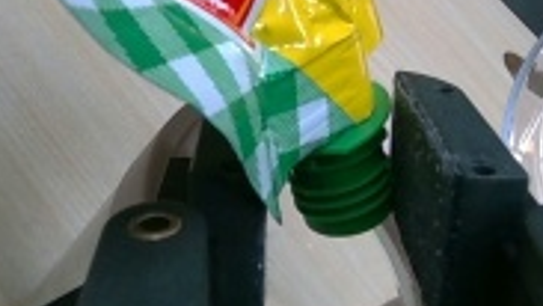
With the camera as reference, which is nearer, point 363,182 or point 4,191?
point 363,182

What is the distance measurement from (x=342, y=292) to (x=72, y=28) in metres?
0.150

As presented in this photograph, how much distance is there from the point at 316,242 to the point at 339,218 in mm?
177

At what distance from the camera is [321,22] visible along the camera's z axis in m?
0.076

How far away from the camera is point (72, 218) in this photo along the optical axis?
0.695 feet

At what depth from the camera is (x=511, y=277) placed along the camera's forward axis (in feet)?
0.255

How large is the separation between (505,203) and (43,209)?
0.543ft

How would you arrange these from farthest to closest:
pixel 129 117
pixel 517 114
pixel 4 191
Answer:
1. pixel 129 117
2. pixel 4 191
3. pixel 517 114

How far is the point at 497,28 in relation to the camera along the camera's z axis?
0.509 meters

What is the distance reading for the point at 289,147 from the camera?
0.079m

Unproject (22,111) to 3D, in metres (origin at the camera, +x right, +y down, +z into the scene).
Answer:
(-0.086, -0.015, 0.223)

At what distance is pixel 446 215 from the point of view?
0.253ft

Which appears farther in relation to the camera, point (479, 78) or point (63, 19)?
point (479, 78)

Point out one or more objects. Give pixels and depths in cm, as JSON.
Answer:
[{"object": "green screw cap", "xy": [345, 173], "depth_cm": 9.1}]

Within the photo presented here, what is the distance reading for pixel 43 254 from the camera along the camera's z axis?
200 mm

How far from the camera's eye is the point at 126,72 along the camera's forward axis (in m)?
0.260

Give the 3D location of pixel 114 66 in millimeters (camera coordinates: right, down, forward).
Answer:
(-63, -35, 257)
